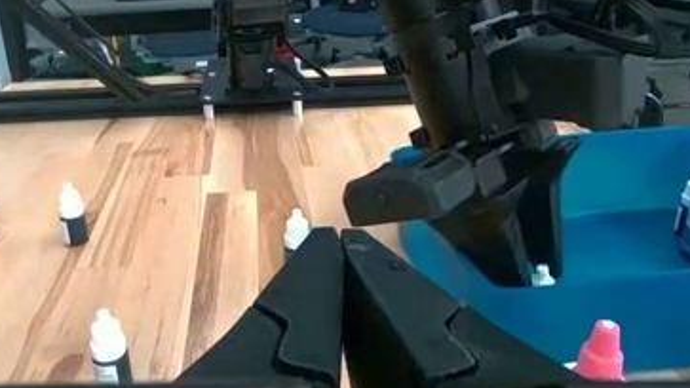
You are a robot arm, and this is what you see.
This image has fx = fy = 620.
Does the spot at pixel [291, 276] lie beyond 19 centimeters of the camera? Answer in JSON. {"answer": false}
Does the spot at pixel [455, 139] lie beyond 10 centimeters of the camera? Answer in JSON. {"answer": true}
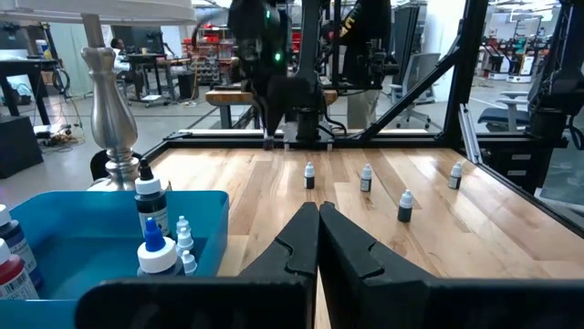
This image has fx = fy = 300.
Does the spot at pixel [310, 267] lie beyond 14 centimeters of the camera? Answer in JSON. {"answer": false}
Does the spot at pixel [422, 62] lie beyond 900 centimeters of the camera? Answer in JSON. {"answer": false}
